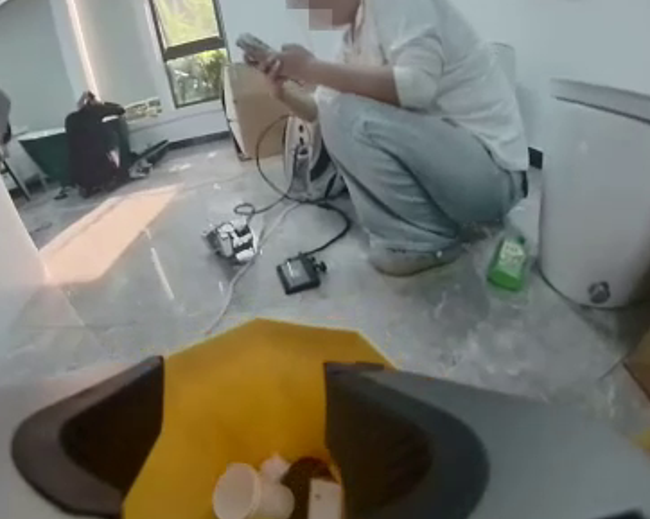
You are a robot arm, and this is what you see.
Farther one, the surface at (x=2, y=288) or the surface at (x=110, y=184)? surface at (x=110, y=184)
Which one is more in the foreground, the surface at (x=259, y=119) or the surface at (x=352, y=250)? surface at (x=352, y=250)
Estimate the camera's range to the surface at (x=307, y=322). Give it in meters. 0.60
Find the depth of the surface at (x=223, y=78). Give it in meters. 1.44
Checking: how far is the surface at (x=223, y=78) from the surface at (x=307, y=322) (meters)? 1.65
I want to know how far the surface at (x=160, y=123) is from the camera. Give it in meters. 2.20
